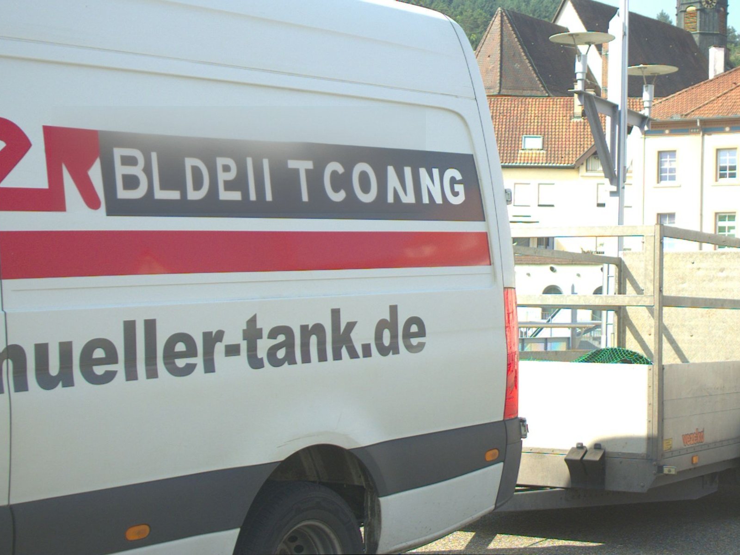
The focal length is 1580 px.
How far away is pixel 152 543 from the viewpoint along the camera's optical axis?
509cm

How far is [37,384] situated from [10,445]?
0.20m

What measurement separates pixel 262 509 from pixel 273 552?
21 centimetres

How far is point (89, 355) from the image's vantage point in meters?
4.96

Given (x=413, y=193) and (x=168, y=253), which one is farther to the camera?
(x=413, y=193)

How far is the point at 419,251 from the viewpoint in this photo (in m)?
6.32

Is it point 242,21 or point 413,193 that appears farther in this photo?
point 413,193

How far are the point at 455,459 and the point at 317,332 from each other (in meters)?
0.99

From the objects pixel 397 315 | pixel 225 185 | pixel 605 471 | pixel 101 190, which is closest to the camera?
pixel 101 190

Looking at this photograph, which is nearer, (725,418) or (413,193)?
(413,193)

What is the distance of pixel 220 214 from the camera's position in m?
5.44

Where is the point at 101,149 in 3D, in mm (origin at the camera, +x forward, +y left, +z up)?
(5043, 855, 404)

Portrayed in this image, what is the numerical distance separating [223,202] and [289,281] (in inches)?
16.1

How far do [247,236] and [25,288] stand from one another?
3.28 ft

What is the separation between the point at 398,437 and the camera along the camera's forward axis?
614 centimetres

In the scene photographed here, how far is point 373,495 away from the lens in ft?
21.0

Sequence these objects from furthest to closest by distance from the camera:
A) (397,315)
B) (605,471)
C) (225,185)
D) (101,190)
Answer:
(605,471) → (397,315) → (225,185) → (101,190)

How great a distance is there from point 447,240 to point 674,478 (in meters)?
2.65

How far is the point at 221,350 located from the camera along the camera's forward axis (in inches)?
212

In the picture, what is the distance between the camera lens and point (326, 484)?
645 centimetres

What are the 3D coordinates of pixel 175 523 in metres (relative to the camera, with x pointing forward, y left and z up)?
(5.17, 0.64, -0.80)

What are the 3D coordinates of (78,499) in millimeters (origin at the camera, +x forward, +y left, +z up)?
(4864, 893, -677)

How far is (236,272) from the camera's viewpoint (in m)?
5.48
